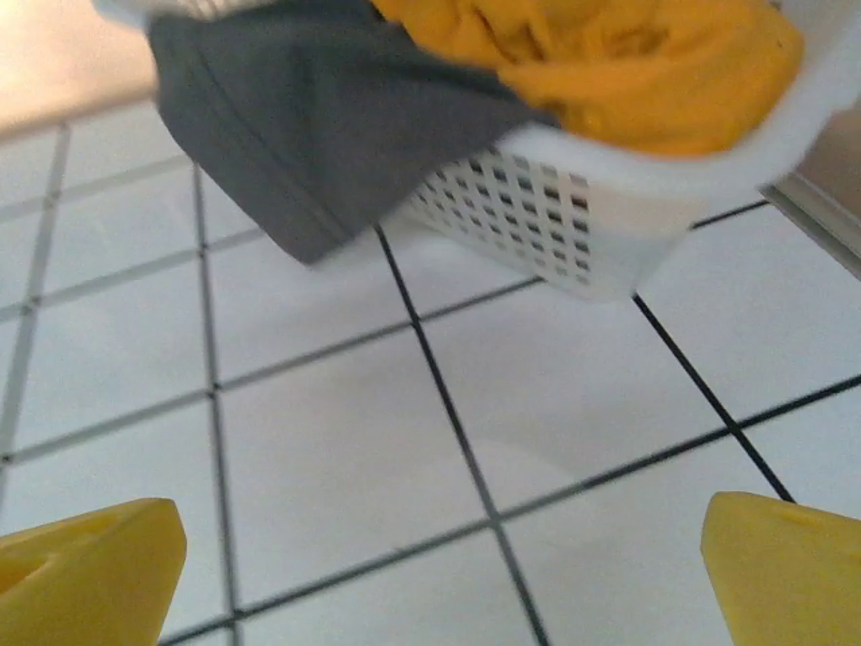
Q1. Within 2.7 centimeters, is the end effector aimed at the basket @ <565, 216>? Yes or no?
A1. no

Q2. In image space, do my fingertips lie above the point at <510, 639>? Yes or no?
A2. yes

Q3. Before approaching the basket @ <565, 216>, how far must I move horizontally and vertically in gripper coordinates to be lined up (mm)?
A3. 46 millimeters right, 24 millimeters up

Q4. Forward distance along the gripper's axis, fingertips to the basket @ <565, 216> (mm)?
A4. 120 millimeters

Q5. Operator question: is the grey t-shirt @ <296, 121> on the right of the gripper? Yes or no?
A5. no

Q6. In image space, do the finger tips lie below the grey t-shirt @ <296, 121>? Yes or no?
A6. yes

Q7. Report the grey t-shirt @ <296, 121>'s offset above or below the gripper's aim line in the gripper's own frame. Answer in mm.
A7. 56 millimeters up

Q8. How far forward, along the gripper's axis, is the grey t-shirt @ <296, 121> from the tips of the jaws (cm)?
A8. 11.1 centimeters

